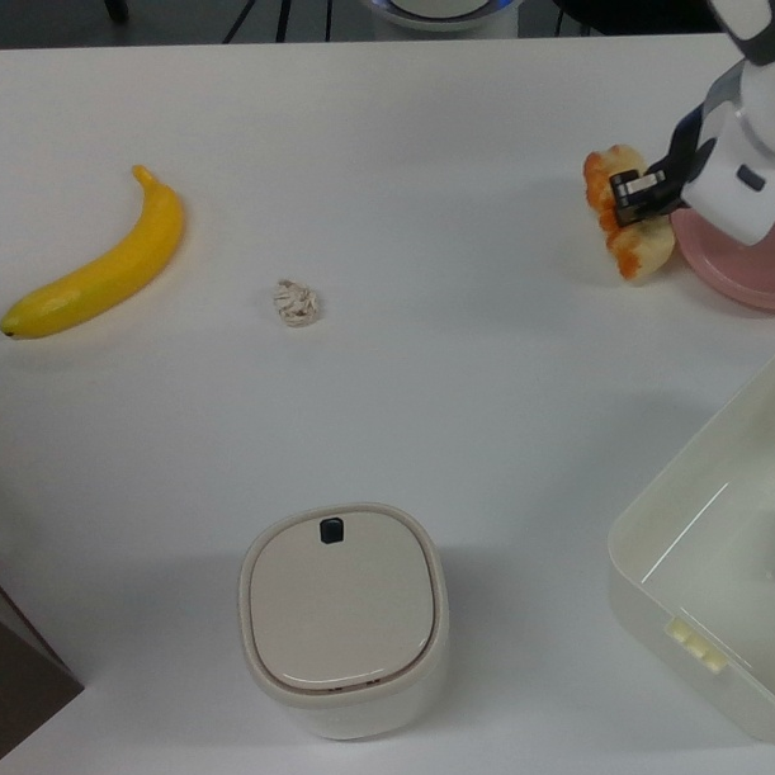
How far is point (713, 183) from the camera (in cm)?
75.2
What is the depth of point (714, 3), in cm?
70.4
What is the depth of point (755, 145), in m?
0.751
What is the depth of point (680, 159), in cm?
82.4
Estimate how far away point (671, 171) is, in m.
0.838
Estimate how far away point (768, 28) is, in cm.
68.3
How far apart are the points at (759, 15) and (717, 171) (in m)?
0.105
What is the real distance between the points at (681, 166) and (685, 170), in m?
0.004
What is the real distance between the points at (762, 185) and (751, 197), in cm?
1.1
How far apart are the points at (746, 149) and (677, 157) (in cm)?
8.3
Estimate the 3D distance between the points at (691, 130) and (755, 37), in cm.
12.1
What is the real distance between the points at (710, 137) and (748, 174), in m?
0.036
